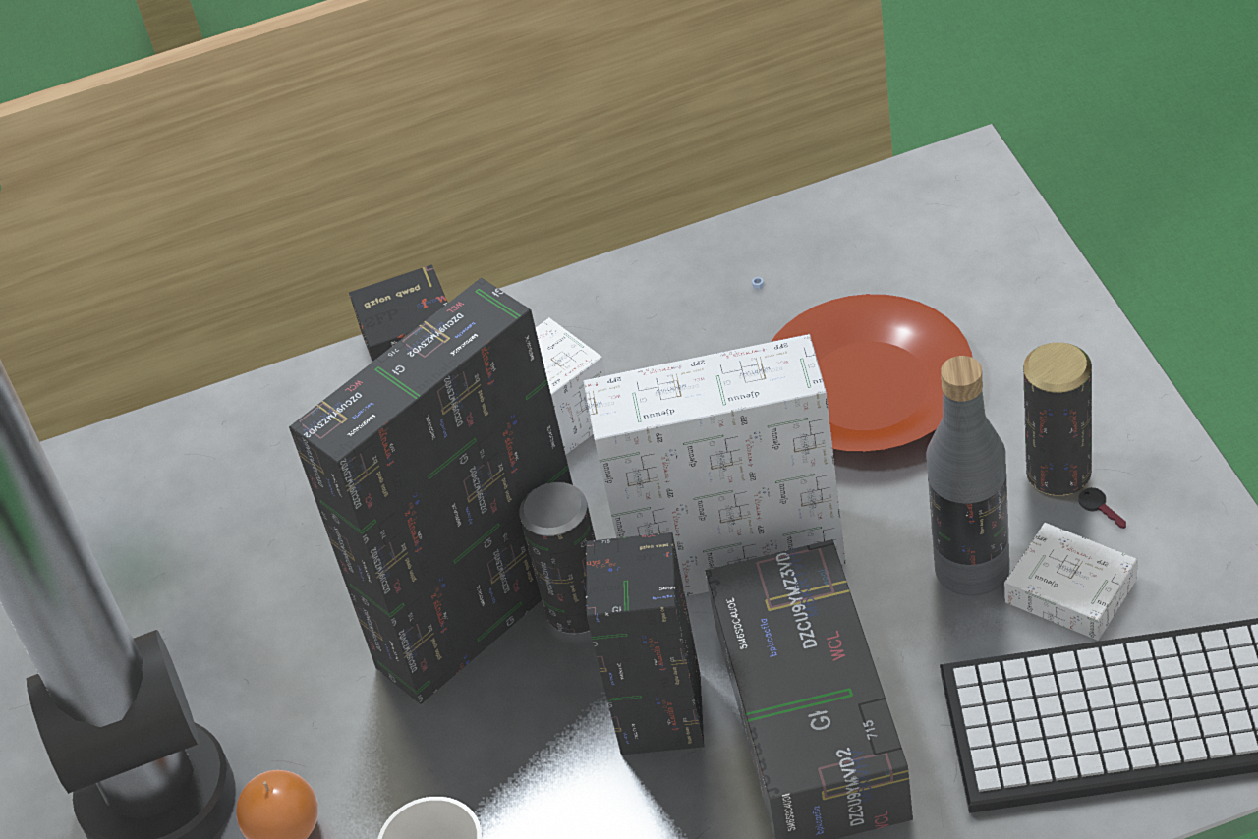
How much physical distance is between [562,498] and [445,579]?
0.109 meters

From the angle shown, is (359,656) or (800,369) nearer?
(800,369)

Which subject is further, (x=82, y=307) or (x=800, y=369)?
(x=82, y=307)

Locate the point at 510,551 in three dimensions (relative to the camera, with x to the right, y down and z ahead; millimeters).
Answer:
(-93, 104, 1936)

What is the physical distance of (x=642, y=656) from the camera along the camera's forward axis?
5.891ft

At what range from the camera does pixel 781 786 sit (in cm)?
176.3

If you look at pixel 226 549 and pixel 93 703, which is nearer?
pixel 93 703

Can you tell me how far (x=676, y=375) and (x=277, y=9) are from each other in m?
2.451

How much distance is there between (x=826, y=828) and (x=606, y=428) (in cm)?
33.7

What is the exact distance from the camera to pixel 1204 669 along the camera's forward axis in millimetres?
1848

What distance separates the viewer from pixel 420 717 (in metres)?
1.939

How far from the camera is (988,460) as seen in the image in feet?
6.031

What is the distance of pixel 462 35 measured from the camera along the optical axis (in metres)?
2.439

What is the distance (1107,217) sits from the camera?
353.7 cm

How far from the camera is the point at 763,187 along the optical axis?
271.2 cm

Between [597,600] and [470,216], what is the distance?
3.016 feet

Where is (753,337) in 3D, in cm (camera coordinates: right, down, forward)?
(11.0, -7.3, 216.7)
